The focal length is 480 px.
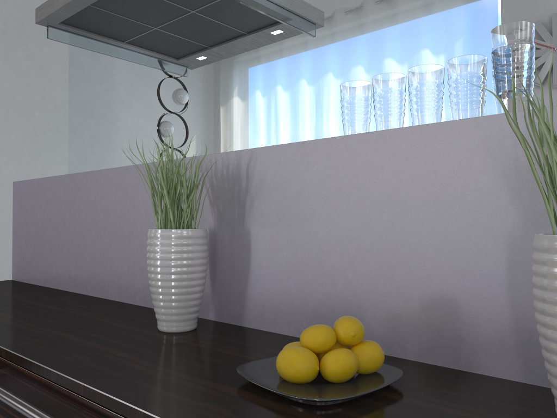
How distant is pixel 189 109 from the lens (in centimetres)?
558

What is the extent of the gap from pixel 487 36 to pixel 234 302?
3347mm

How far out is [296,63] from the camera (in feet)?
16.2

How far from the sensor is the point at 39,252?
2006mm

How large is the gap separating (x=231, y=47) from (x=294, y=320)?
1.83 metres

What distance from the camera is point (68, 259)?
183 centimetres

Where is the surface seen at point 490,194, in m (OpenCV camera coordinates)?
(0.36, -0.03, 0.83)

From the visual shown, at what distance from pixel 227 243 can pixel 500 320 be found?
2.23ft

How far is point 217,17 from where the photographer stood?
7.18ft

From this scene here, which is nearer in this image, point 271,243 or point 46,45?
point 271,243

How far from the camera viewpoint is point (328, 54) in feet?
15.4

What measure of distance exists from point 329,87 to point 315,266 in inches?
152

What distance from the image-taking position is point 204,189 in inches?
52.0

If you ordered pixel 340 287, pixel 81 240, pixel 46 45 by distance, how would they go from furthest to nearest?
pixel 46 45 > pixel 81 240 > pixel 340 287

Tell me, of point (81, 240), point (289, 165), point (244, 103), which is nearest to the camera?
point (289, 165)

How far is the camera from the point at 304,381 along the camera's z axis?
2.41 ft

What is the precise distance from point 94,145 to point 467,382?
4.52 meters

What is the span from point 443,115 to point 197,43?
7.33 feet

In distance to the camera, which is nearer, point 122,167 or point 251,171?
point 251,171

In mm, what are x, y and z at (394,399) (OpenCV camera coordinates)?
(172, 282, 716)

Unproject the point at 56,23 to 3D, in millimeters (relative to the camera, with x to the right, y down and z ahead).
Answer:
(-1020, -855, 2220)

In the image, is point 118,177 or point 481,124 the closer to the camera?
point 481,124

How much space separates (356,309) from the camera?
100 centimetres
